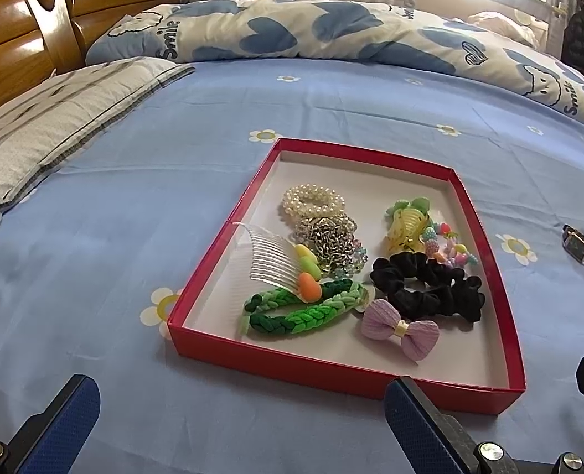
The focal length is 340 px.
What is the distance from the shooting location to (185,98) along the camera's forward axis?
593mm

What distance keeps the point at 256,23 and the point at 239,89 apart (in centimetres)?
34.4

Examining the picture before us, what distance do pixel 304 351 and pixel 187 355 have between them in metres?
0.070

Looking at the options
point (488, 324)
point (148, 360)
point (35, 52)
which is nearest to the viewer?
point (148, 360)

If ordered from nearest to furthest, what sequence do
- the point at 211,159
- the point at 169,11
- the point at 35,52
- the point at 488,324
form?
the point at 488,324
the point at 211,159
the point at 35,52
the point at 169,11

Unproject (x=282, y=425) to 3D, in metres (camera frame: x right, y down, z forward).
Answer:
(-0.003, 0.097, 0.159)

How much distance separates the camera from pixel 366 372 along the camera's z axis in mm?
159

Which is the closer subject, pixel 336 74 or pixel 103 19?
pixel 336 74

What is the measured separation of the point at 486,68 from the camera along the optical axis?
80.0 cm

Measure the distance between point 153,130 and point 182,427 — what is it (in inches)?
17.60

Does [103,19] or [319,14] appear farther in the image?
[103,19]

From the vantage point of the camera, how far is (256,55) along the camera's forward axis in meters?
0.836

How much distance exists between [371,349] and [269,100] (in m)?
0.492

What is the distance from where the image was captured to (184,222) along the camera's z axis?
0.978 ft

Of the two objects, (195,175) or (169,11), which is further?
(169,11)

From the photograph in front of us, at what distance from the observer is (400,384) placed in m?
0.102

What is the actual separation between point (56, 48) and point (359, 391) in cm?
112.6

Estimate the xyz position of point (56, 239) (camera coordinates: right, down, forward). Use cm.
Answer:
(-22.5, -0.4, 27.4)

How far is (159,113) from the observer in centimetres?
53.8

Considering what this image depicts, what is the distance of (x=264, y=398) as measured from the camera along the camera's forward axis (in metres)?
0.170

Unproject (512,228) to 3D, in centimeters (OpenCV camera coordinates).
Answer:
(25.2, -1.8, 33.0)

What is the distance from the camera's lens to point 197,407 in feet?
0.533

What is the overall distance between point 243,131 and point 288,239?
0.799ft
